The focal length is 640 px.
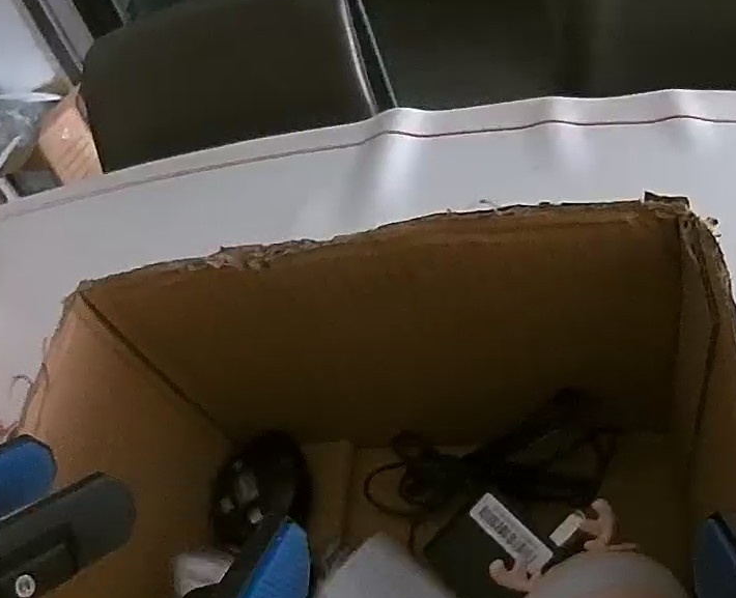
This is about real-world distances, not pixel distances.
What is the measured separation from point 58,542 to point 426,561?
0.18m

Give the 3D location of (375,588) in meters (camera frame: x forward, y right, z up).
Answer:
(0.225, 0.000, -0.109)

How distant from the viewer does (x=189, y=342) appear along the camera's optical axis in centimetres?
26.1

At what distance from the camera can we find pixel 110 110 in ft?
2.22

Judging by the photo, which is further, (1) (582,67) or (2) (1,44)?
(2) (1,44)

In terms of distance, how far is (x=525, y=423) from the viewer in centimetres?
25.6

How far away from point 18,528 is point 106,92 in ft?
2.17

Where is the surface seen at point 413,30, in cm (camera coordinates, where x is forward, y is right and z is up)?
(218.8, 12.9, 97.9)

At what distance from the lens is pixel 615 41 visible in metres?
0.58

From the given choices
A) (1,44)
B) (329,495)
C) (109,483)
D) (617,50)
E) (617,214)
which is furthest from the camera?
(1,44)

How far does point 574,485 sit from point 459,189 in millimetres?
253

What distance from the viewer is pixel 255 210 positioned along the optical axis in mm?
509

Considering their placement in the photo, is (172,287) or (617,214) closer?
(617,214)

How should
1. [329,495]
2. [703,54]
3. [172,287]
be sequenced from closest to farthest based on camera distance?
[172,287], [329,495], [703,54]

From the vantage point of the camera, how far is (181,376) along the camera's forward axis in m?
0.29

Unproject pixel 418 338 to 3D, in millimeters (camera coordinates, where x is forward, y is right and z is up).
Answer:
(235, 18, -14)

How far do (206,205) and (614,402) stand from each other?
1.320ft

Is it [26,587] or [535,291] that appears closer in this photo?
[26,587]

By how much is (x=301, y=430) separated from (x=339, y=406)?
3.9 cm

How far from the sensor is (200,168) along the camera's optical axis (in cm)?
58.9

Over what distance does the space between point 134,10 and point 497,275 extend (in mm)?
1735

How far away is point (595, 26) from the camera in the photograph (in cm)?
58.2

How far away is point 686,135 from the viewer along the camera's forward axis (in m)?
0.40
